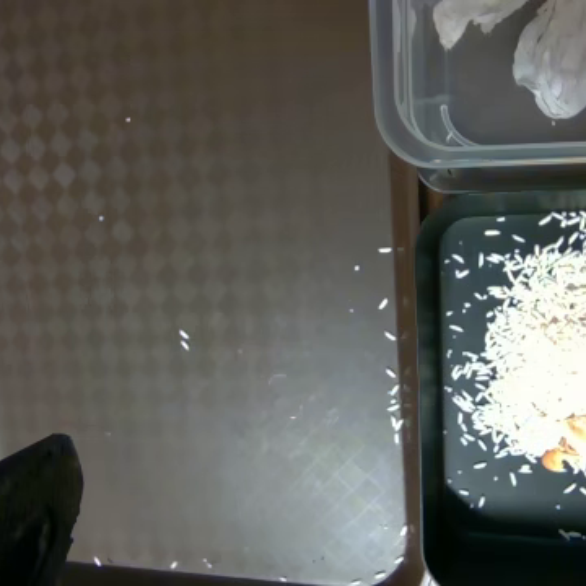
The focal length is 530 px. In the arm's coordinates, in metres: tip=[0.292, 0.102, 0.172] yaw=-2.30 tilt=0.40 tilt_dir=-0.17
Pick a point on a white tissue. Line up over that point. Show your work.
White tissue: pixel (578, 41)
Spot straight below the gripper: (411, 327)
Error right in the image ≈ 0.070 m
Error up in the image ≈ 0.128 m
Image right, in the arm's axes = (cos(yaw), sin(yaw)) = (cos(-2.30), sin(-2.30)) = (-0.666, -0.746)
Image up, in the arm's axes = (-sin(yaw), cos(yaw)) = (0.746, -0.666)
Move = error right × image right + error up × image up = 0.070 × (-0.666, -0.746) + 0.128 × (0.746, -0.666) = (0.049, -0.137) m
Target = tip + move = (0.292, 0.102) + (0.049, -0.137) = (0.341, -0.035) m
Distance to move = √(0.049² + (-0.137)²) = 0.145 m
Lined up to begin with (within 0.02 m)? 0.145 ≥ 0.02, so no
